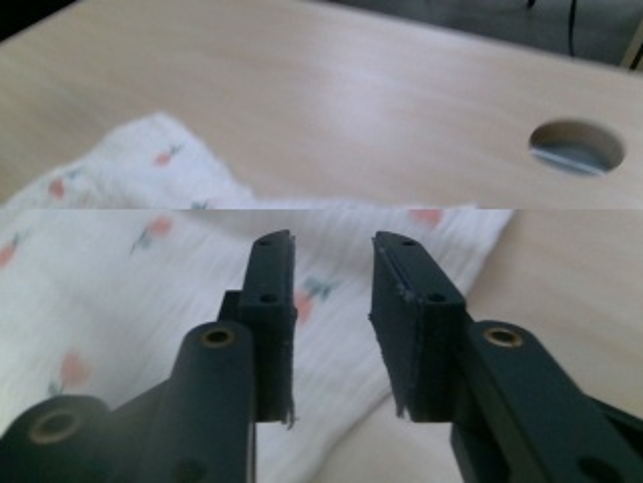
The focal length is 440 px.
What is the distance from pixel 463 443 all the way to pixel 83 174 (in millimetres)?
309

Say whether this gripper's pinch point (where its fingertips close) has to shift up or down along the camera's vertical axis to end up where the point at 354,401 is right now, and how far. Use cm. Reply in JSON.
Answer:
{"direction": "down", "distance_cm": 5.9}

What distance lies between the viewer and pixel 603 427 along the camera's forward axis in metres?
0.054

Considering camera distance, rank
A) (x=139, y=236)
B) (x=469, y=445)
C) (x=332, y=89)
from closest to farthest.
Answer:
(x=469, y=445), (x=139, y=236), (x=332, y=89)

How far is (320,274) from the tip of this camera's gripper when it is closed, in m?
0.115

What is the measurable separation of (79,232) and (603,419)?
283mm

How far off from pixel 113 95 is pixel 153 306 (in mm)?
224

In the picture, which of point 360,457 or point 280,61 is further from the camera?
point 280,61

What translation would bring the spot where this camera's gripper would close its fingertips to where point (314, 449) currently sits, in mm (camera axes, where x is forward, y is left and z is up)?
(63, 5, -76)

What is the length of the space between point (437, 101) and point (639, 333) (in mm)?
181

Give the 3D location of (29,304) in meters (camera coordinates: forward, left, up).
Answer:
(0.235, 0.166, -0.036)

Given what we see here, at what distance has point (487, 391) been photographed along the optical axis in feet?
0.209

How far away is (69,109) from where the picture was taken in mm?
354

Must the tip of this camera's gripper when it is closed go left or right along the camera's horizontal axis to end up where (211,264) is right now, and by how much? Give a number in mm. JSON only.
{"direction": "left", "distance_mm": 63}

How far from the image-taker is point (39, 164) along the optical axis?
313mm

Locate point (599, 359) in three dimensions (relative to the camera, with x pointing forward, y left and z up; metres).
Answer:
(0.186, -0.114, -0.049)

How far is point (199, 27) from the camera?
1.354ft

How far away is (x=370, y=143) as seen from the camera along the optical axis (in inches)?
11.12

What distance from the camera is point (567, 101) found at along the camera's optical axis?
0.284m

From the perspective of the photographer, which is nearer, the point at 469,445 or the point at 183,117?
the point at 469,445

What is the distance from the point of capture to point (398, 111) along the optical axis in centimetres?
29.9

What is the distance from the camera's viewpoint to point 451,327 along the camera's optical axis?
76 millimetres

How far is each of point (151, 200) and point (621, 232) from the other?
0.862 ft

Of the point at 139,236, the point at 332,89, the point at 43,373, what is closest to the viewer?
the point at 43,373

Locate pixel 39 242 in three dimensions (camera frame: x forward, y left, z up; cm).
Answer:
(26.4, 17.9, -0.1)

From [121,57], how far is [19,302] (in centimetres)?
26.3

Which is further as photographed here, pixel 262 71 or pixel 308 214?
pixel 262 71
